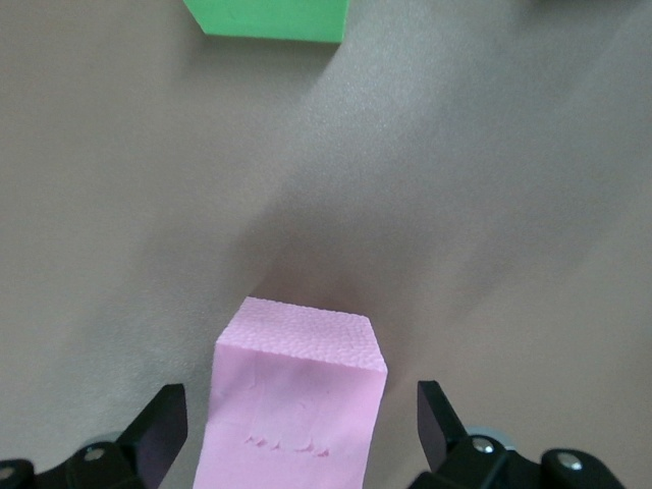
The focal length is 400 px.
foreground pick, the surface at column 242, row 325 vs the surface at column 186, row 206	the surface at column 242, row 325
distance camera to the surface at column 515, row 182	19 cm
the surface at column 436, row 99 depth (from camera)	18 cm
